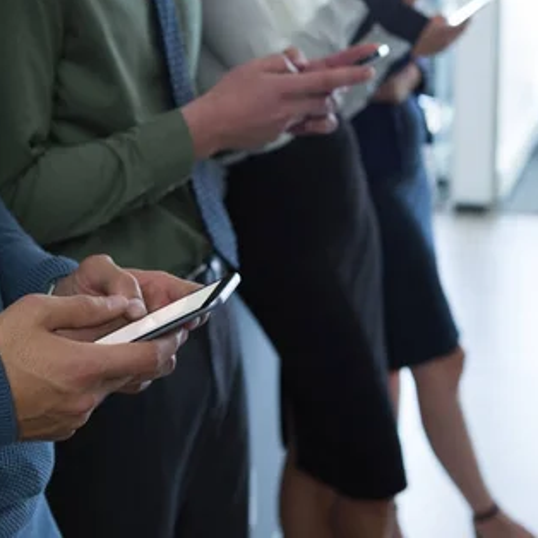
Operator: Of the white smartphone at column 175, row 314 and the black pencil skirt at column 321, row 309, which one is farther from the camera?
Robot: The black pencil skirt, I'd say.
Operator: Work out how far the necktie at column 179, row 72 is from the camera's viewpoint. Round it.
Robot: Somewhere near 2.0 metres.
Operator: Please determine how far apart the necktie at column 179, row 72 and the black pencil skirt at column 321, row 309 are. Round it.
Robot: approx 0.5 metres
